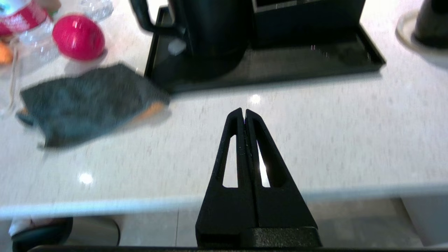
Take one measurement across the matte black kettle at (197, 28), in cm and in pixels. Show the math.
Actual size: about 17.1 cm
Edges: (143, 28), (250, 28)
Size in the image = 250 - 143 = 107 px
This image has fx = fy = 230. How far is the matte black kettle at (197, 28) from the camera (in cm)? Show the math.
Distance = focal length * actual size / size in the image = 230 * 17.1 / 107 = 36.8 cm
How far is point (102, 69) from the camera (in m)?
0.367
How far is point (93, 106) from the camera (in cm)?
33.6
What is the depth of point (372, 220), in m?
0.966
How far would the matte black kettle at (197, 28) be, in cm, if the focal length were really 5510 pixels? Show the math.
Distance = focal length * actual size / size in the image = 5510 * 17.1 / 107 = 880.6 cm
